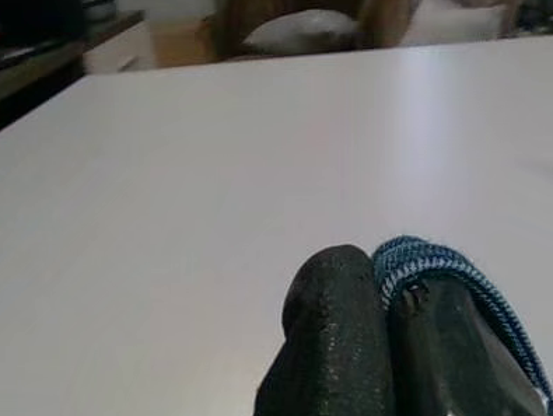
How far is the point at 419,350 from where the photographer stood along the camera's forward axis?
63 millimetres

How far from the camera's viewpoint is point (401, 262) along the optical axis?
3.23 inches

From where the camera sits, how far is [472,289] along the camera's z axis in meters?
0.08

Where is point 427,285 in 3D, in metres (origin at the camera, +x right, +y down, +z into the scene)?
(0.020, 0.010, 0.076)

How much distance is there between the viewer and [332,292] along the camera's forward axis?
0.07 m

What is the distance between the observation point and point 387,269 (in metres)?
0.08

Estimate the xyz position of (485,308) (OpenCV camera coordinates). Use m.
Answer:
(0.030, 0.014, 0.079)

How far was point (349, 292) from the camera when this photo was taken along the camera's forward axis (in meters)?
0.07

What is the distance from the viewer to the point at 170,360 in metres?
0.28

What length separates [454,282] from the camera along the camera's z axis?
77 millimetres

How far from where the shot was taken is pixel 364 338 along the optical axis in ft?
0.21

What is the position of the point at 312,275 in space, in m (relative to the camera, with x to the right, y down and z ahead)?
(0.005, 0.009, 0.080)
